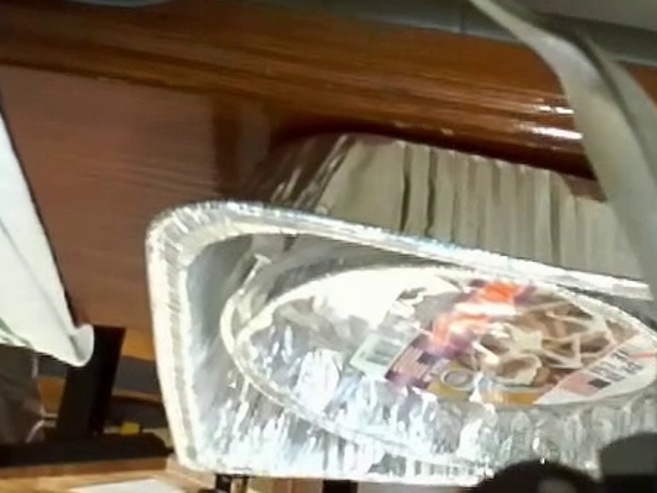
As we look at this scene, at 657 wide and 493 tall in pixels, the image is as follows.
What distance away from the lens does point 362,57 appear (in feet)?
1.345

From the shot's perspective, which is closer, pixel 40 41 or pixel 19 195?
pixel 40 41

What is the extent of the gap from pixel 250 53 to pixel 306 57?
2.0 cm

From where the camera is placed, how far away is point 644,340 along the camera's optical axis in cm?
46.7

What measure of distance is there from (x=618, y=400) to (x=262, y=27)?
0.266m

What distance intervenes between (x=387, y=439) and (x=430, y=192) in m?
0.234

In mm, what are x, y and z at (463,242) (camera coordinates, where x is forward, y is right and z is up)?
(376, 48, 2)

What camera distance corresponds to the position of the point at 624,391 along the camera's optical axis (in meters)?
0.527

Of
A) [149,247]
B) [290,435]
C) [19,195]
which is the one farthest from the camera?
[290,435]

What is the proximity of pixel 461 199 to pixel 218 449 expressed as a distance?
10.36 inches

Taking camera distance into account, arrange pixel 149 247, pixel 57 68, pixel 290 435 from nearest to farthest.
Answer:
pixel 149 247 → pixel 57 68 → pixel 290 435

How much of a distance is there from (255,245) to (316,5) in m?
0.207

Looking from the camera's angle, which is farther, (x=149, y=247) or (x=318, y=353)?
(x=318, y=353)

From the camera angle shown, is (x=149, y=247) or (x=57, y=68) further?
(x=57, y=68)

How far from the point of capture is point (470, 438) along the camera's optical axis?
59.1 cm

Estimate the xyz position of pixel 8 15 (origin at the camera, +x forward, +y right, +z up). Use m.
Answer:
(0.408, -0.110, 0.081)

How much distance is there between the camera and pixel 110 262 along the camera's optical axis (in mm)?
554

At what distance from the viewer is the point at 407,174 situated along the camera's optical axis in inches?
15.56

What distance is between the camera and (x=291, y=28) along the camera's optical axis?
412 millimetres

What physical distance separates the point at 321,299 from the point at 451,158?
13.4cm

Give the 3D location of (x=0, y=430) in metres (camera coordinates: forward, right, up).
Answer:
(2.697, -0.760, -0.441)

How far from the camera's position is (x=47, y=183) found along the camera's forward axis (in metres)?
0.491

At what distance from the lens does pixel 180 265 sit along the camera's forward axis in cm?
39.8
